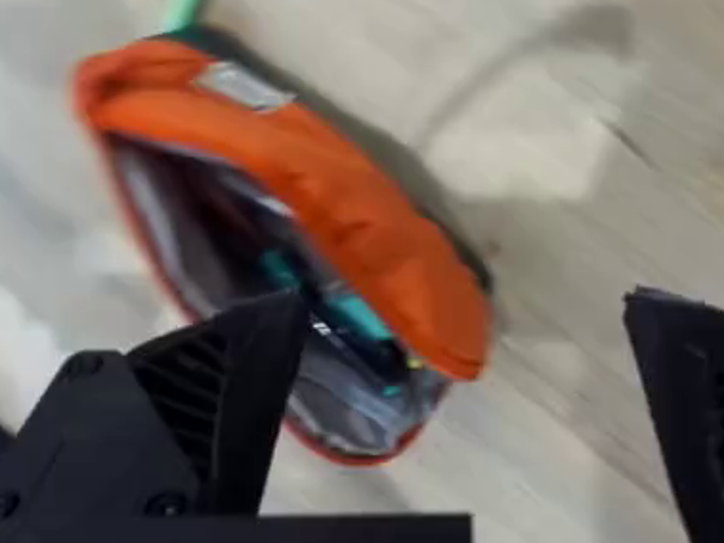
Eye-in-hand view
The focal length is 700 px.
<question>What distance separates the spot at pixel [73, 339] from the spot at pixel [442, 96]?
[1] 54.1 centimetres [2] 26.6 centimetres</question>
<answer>2</answer>
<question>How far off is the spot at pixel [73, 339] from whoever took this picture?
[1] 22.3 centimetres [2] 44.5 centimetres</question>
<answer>2</answer>
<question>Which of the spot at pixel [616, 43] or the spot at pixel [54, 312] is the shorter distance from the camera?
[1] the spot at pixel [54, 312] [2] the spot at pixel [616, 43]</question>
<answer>2</answer>
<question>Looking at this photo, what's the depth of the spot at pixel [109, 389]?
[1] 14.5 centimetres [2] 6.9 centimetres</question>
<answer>1</answer>
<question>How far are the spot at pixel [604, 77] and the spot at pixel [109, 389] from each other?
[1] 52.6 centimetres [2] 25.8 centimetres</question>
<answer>2</answer>
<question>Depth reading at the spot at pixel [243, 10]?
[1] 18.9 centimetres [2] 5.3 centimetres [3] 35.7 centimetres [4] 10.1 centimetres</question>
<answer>3</answer>
